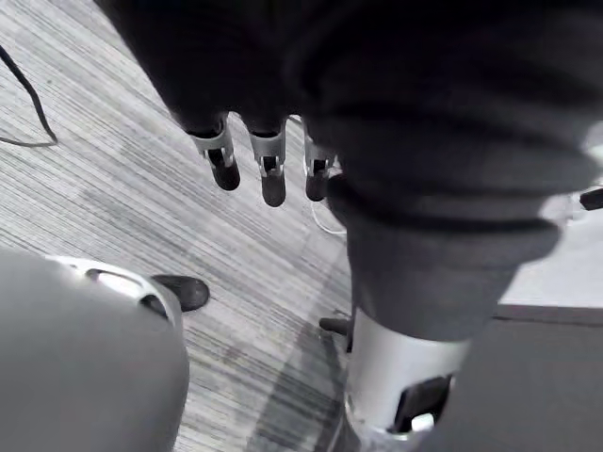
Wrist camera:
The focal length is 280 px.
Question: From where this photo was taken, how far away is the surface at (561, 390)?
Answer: 8.7 inches

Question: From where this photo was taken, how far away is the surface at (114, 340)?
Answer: 5.7 inches

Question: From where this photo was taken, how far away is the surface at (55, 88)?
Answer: 19.9 inches

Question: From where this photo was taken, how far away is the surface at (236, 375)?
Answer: 22.6 inches

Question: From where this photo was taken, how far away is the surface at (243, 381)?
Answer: 22.7 inches

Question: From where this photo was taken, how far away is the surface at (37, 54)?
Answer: 19.8 inches

